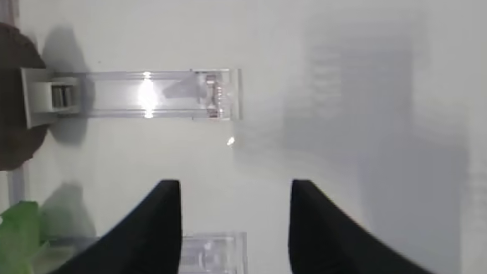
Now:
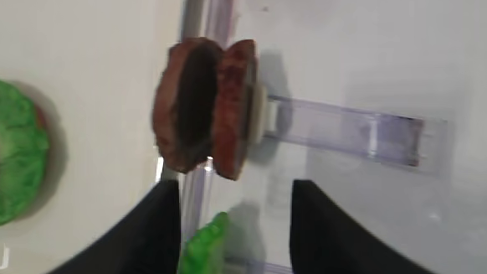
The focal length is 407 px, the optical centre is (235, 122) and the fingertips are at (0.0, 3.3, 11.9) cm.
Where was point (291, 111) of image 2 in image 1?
[92, 85]
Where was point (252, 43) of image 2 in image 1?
[2, 25]
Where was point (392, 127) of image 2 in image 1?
[192, 83]
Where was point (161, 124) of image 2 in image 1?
out of view
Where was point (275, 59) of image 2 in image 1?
[68, 34]
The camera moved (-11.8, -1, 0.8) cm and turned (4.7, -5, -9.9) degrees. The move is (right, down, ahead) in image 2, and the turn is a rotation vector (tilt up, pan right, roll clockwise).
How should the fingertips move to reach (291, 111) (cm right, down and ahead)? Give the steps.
Same point in image 1: (92, 85)
Lens distortion: small
With the camera's turn undone = (92, 85) rotated by (-4.7, 5, 9.9) degrees = (137, 99)
Disparity in x = 137 − 291 = -154 px
Pixels from centre = 137 − 235 = -98 px
Depth = (focal length × move right − pixels from centre × move ahead) ÷ disparity = (407 × (-11.8) − (-98) × 0.8) ÷ (-154) = (-4802.6 − (-78.4)) ÷ (-154) = -4724.2 ÷ (-154) = 30.7 cm
Right of the camera = (x − centre x) × depth ÷ focal length = (291 − 235) × 30.7 ÷ 407 = 4.2 cm
Down from the camera = (y − centre y) × depth ÷ focal length = (111 − 122) × 30.7 ÷ 407 = -0.8 cm
From the fingertips = (right, down, depth) − fingertips = (4.2, -0.8, 30.7) − (0.0, 3.3, 11.9) = (4.2, -4.1, 18.8) cm
Would the fingertips close on that exact spot? no
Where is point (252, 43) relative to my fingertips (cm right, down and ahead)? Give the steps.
Same point in image 1: (2, 25)
Lens distortion: small
With the camera's turn undone = (2, 25) rotated by (-4.7, 5, 9.9) degrees = (67, 30)
Disparity in x = 67 − 252 = -185 px
Pixels from centre = 67 − 235 = -168 px
Depth = (focal length × move right − pixels from centre × move ahead) ÷ disparity = (407 × (-11.8) − (-168) × 0.8) ÷ (-185) = (-4802.6 − (-134.4)) ÷ (-185) = -4668.2 ÷ (-185) = 25.2 cm
Right of the camera = (x − centre x) × depth ÷ focal length = (252 − 235) × 25.2 ÷ 407 = 1.1 cm
Down from the camera = (y − centre y) × depth ÷ focal length = (43 − 122) × 25.2 ÷ 407 = -4.9 cm
From the fingertips = (right, down, depth) − fingertips = (1.1, -4.9, 25.2) − (0.0, 3.3, 11.9) = (1.1, -8.2, 13.3) cm
Would the fingertips close on that exact spot? no
